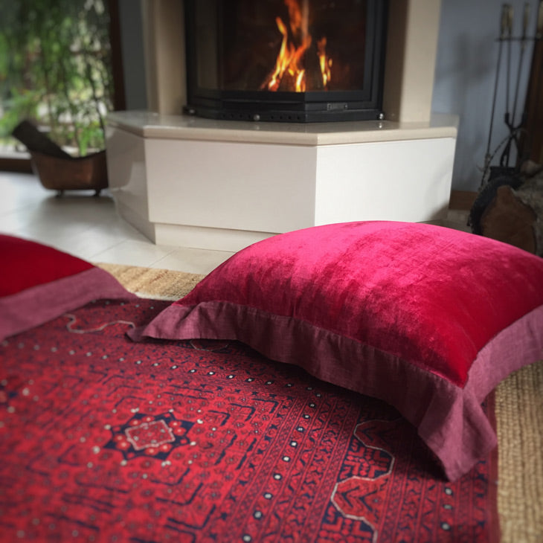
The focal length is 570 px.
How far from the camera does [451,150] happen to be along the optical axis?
5.84ft

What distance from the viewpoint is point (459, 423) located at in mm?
726

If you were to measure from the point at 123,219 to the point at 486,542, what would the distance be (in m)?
1.07

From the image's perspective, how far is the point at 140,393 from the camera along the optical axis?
24.6 inches

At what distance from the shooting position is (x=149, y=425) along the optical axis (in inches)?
26.0

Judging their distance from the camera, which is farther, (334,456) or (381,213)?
(381,213)

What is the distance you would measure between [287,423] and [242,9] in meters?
1.58

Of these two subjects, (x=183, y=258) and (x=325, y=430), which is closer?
(x=325, y=430)

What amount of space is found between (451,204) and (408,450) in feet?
4.91

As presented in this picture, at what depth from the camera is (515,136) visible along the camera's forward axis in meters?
2.04

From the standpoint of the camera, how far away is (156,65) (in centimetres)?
202

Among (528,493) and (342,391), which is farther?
(342,391)

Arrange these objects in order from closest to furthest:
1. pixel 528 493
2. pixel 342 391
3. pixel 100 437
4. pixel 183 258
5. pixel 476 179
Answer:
pixel 100 437 < pixel 528 493 < pixel 342 391 < pixel 183 258 < pixel 476 179

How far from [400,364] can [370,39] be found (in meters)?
1.37

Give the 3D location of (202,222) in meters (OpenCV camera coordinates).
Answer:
(-0.21, -0.15, 1.73)

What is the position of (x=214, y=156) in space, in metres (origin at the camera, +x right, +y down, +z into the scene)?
(-0.17, -0.33, 1.66)

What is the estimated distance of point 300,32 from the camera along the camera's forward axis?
1887mm

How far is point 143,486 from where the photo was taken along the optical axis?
0.59 meters

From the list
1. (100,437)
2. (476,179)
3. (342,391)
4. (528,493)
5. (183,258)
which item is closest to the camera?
(100,437)

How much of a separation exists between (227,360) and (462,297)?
0.39 meters

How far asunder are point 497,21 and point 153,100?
126 centimetres

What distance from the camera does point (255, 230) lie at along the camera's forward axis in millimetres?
1694

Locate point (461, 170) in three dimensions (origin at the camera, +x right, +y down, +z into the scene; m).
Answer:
(0.72, -0.38, 2.18)
